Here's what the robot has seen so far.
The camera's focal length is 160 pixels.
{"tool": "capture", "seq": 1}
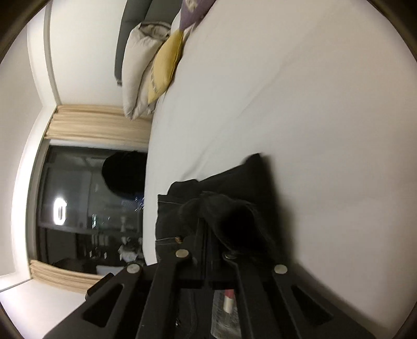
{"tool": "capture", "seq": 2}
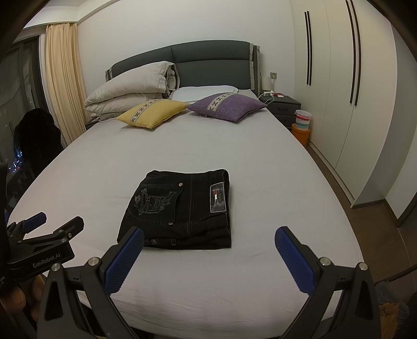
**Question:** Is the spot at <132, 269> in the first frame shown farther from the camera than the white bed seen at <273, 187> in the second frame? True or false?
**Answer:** false

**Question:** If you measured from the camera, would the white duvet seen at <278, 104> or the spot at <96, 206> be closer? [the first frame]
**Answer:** the white duvet seen at <278, 104>

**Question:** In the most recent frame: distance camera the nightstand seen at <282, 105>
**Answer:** approx. 1.575 m

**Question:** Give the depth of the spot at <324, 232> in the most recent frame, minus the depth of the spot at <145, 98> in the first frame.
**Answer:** -1.029 m

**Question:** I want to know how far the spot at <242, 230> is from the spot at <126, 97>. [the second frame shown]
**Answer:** approx. 1.530 m

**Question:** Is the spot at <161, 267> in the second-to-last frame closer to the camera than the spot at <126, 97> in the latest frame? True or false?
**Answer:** true

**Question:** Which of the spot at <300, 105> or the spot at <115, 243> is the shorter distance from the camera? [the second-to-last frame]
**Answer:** the spot at <300, 105>

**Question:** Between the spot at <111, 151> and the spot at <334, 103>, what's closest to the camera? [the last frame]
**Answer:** the spot at <111, 151>

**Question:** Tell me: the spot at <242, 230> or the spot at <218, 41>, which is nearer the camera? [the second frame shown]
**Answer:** the spot at <242, 230>

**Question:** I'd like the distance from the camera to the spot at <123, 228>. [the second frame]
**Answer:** approx. 0.313 m

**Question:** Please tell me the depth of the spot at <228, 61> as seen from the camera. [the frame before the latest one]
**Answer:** approx. 0.174 m

